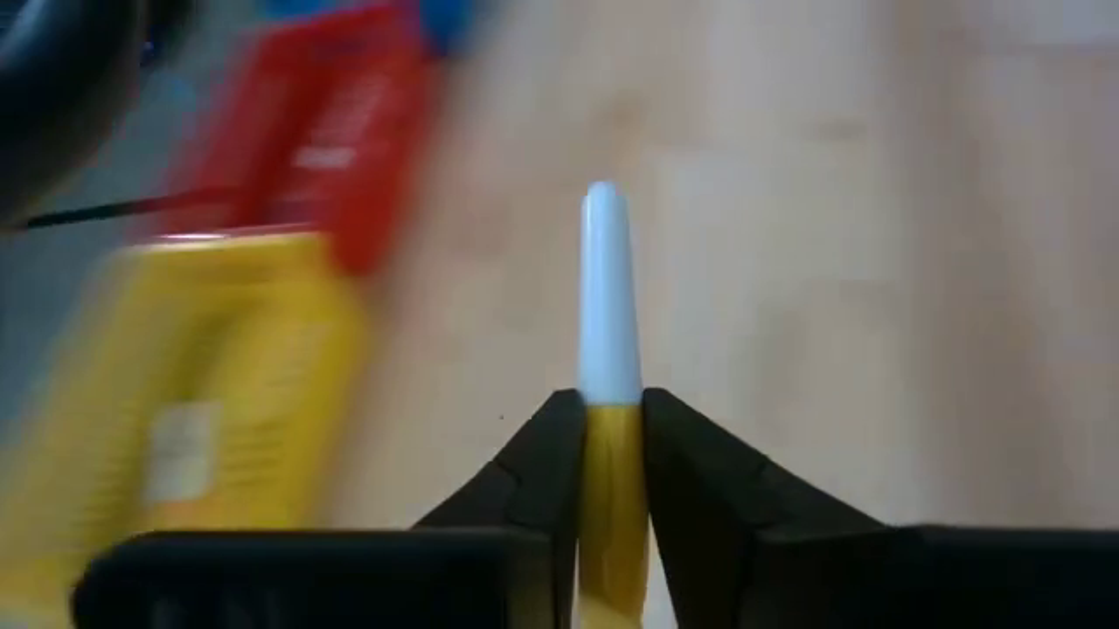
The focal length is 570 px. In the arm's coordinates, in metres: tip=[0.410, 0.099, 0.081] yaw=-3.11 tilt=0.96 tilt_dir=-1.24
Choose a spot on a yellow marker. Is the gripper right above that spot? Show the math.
Yellow marker: pixel (609, 350)
Spot straight below the gripper: (615, 418)
Offset right in the image ≈ 0.003 m
Offset up in the image ≈ 0.008 m
Image right, in the arm's axes = (cos(yaw), sin(yaw)) = (cos(-3.11), sin(-3.11)) = (-1.000, -0.032)
Image up, in the arm's axes = (-sin(yaw), cos(yaw)) = (0.032, -1.000)
Move = offset right × image right + offset up × image up = 0.003 × (-1.000, -0.032) + 0.008 × (0.032, -1.000) = (-0.003, -0.008) m
Target = tip + move = (0.410, 0.099) + (-0.003, -0.008) = (0.407, 0.091) m
Distance to move = √((-0.003)² + (-0.008)²) = 0.009 m
Lined up (within 0.02 m)? 0.009 < 0.02, so yes
